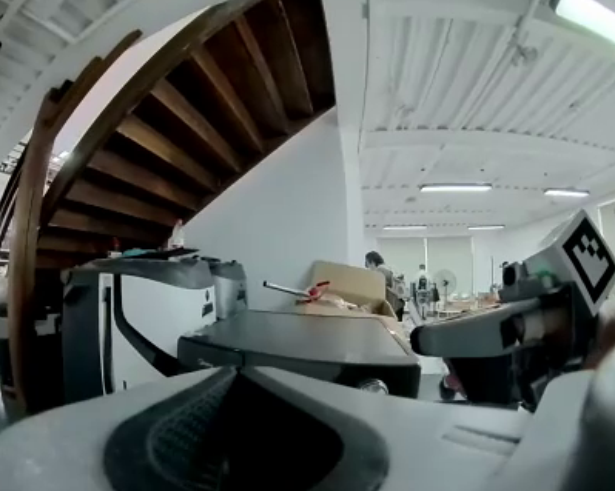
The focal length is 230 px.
The image puts the surface at (208, 276) at a depth of 1.05 m.
The image puts the machine at (296, 342) at a depth of 0.61 m.
The image puts the surface at (255, 116) at a depth of 1.75 m.
The image puts the surface at (267, 170) at a depth of 2.13 m.
